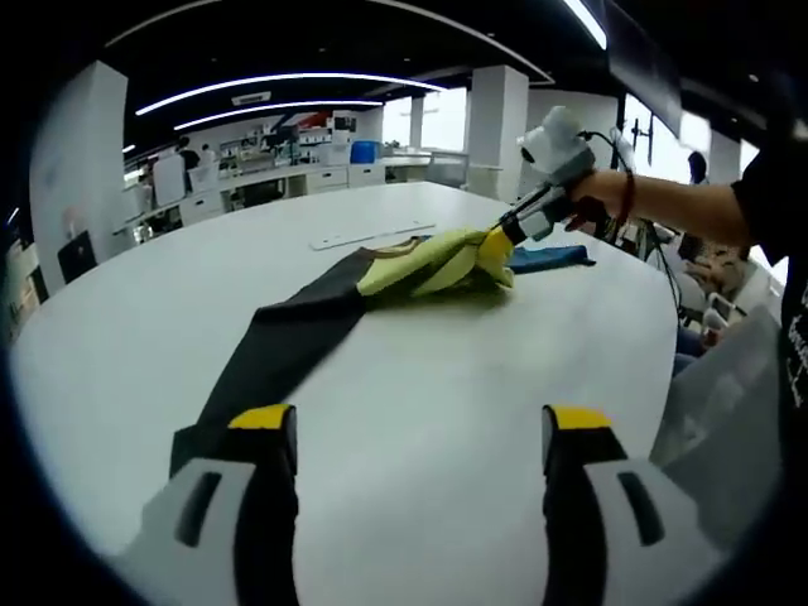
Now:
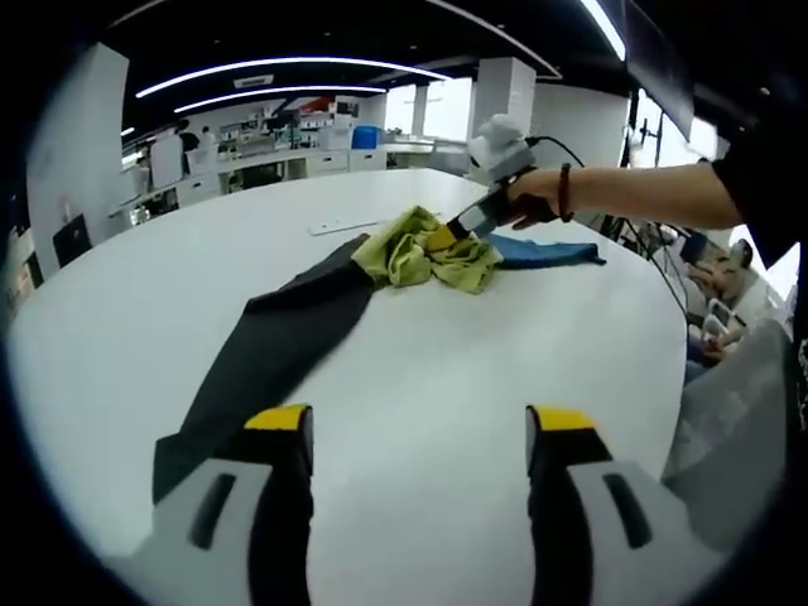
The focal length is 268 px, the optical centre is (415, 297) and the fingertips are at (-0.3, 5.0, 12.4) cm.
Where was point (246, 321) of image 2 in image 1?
[256, 329]
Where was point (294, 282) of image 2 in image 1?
[300, 294]
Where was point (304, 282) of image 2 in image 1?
[310, 294]
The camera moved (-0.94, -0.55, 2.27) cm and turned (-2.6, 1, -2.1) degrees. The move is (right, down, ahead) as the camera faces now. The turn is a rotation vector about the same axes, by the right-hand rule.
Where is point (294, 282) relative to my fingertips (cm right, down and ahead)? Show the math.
Same point in image 1: (300, 294)
Lens distortion: small
Corrected for the turn = (300, 294) rotated by (2.6, -1, 2.1) degrees = (295, 277)
Shift in y = 277 - 282 = -5 px, too small to triangulate
Depth ~ 30.4 cm
Right of the camera ~ -14.8 cm
Down from the camera ~ -1.9 cm
Offset = (right, down, depth) - fingertips = (-14.8, -1.9, 30.4) - (-0.3, 5.0, 12.4) = (-14.5, -6.9, 18.0) cm
Would closing now pinch that exact spot? no
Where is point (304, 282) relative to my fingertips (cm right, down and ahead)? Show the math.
Same point in image 1: (310, 294)
Lens distortion: small
Corrected for the turn = (310, 294) rotated by (2.6, -1, 2.1) degrees = (305, 278)
Shift in y = 278 - 282 = -4 px, too small to triangulate
Depth ~ 28.0 cm
Right of the camera ~ -12.4 cm
Down from the camera ~ -1.7 cm
Offset = (right, down, depth) - fingertips = (-12.4, -1.7, 28.0) - (-0.3, 5.0, 12.4) = (-12.1, -6.7, 15.6) cm
Would closing now pinch that exact spot? no
